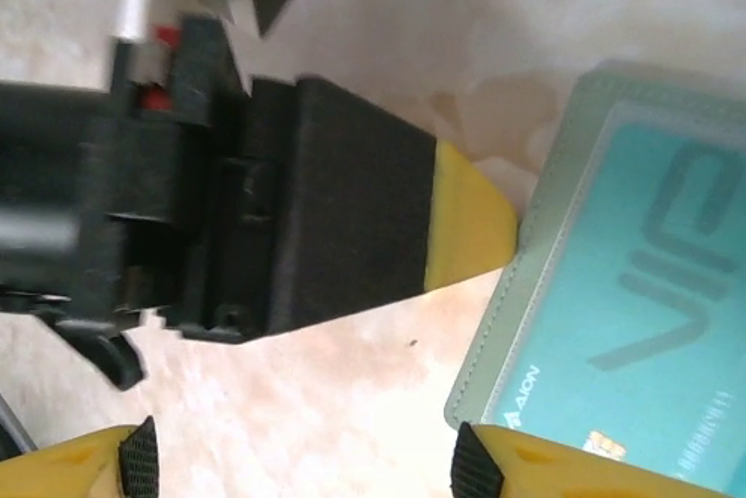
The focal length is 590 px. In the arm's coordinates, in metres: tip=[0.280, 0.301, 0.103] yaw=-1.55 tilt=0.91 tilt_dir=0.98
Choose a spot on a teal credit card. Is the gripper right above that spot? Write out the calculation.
Teal credit card: pixel (642, 360)
Spot straight below the gripper: (542, 371)
Gap right in the image: about 0.023 m
Gap up in the image: about 0.007 m
Image right, in the arm's axes = (cos(yaw), sin(yaw)) = (cos(-1.55), sin(-1.55)) = (0.021, -1.000)
Image up, in the arm's axes = (-sin(yaw), cos(yaw)) = (1.000, 0.021)
Move = gap right * image right + gap up * image up = 0.023 * (0.021, -1.000) + 0.007 * (1.000, 0.021) = (0.007, -0.023) m
Target = tip + move = (0.280, 0.301) + (0.007, -0.023) = (0.287, 0.278) m
Length of the move = sqrt(0.007^2 + (-0.023)^2) = 0.024 m
Lined up (within 0.02 m)? 0.024 >= 0.02, so no
